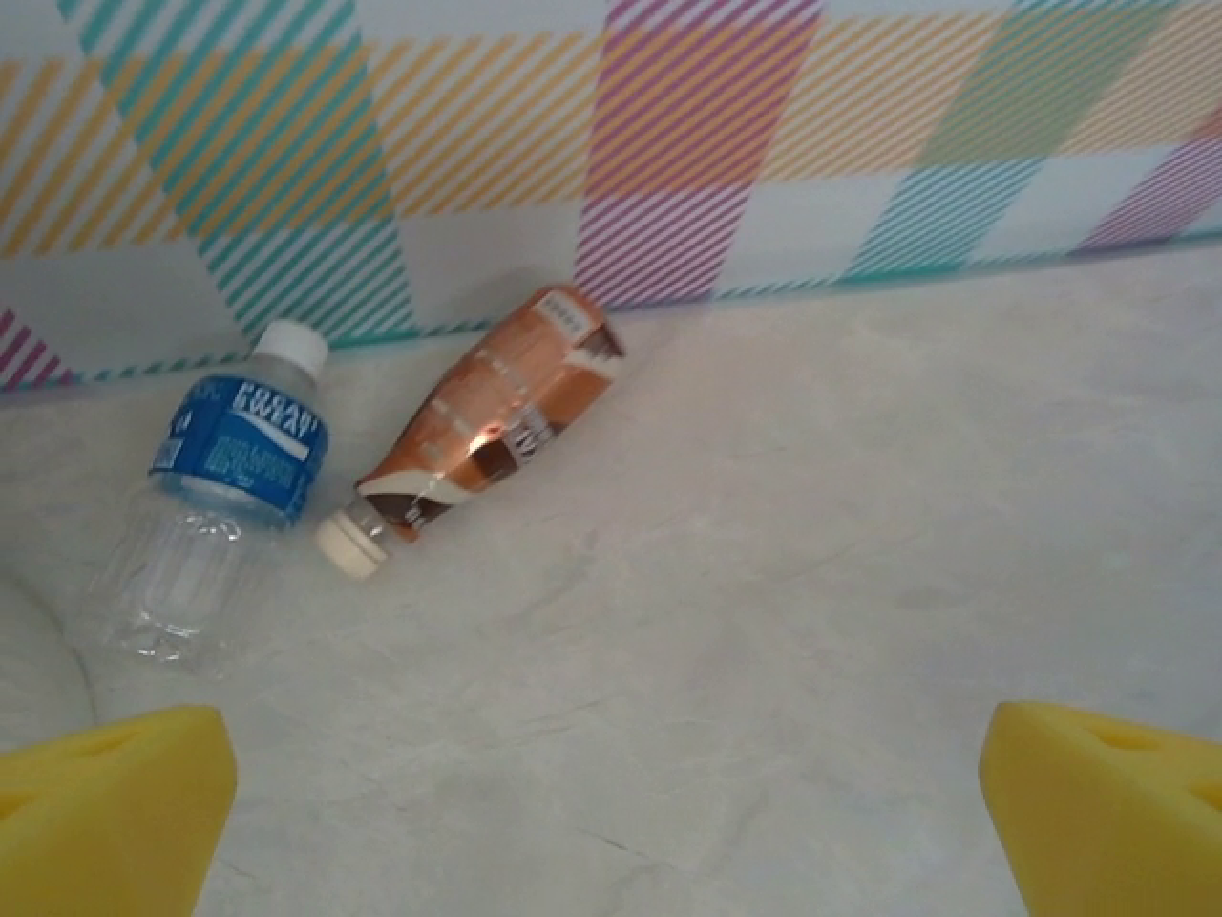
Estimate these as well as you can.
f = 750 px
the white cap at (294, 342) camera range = 34.5 cm
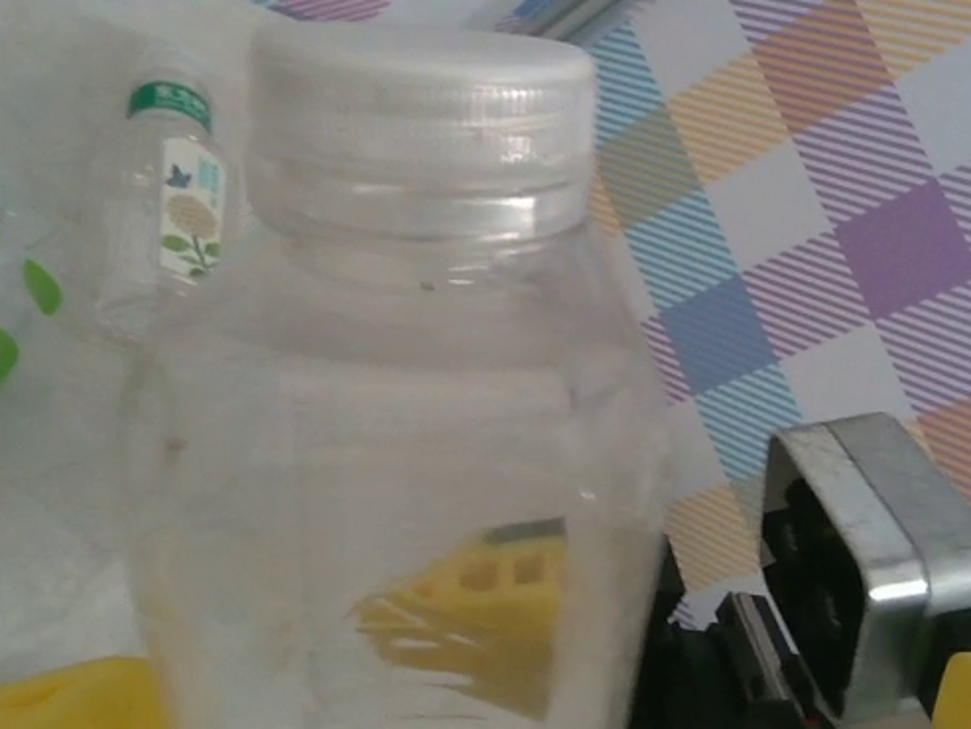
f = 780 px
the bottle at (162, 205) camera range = 33.9 cm
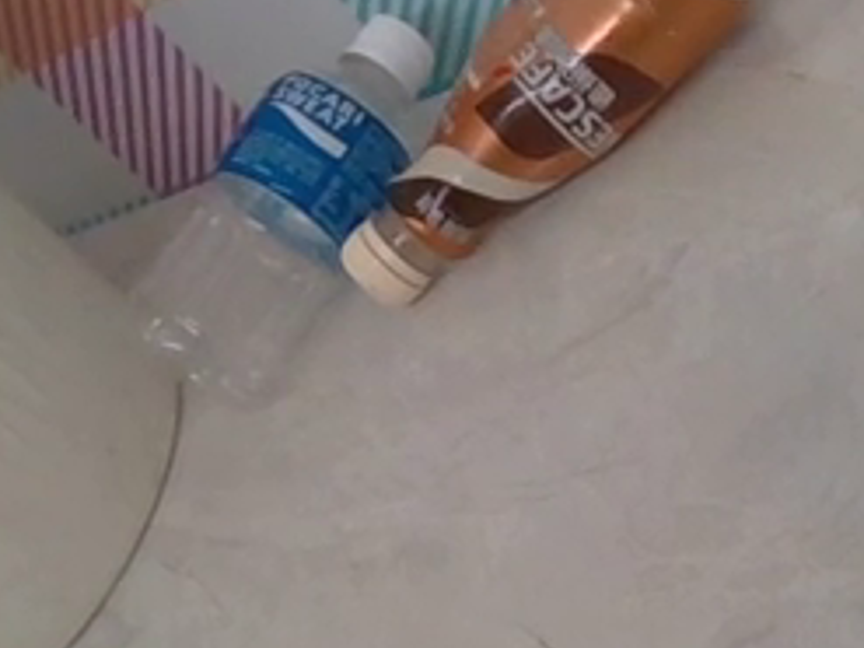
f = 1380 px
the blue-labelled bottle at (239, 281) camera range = 53.9 cm
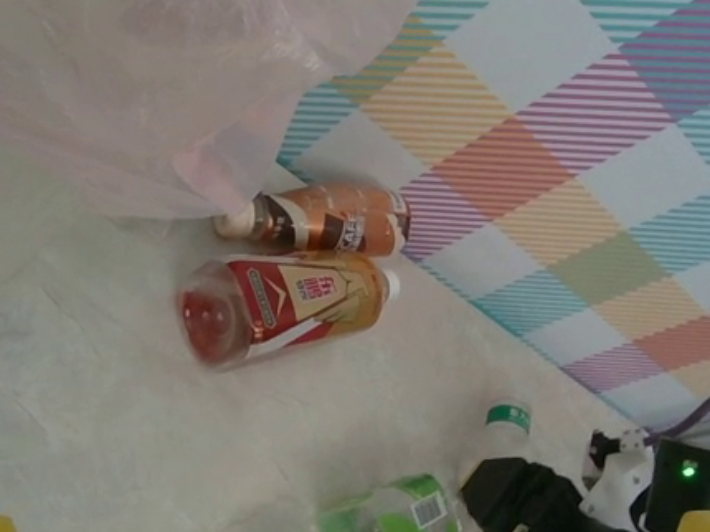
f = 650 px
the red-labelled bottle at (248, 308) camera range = 38.6 cm
